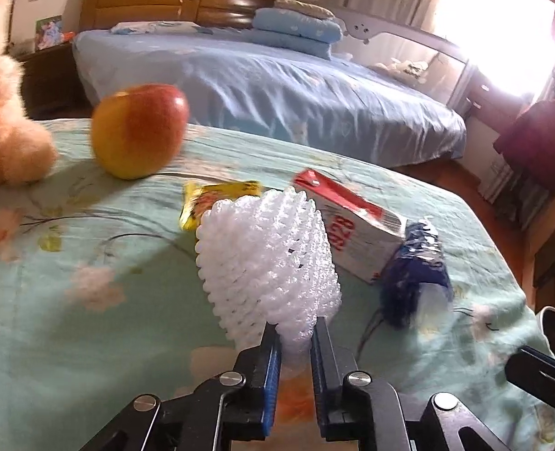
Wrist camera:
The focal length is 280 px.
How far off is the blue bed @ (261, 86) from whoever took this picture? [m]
About 0.425 m.
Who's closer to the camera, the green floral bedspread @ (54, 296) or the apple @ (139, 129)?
It looks like the green floral bedspread is nearer.
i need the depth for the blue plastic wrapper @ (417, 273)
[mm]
144 mm, roughly.
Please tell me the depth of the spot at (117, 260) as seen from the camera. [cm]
16.1 cm.
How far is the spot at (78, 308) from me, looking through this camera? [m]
The spot at (78, 308) sits about 0.128 m away.
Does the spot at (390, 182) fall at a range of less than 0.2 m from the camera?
Nope
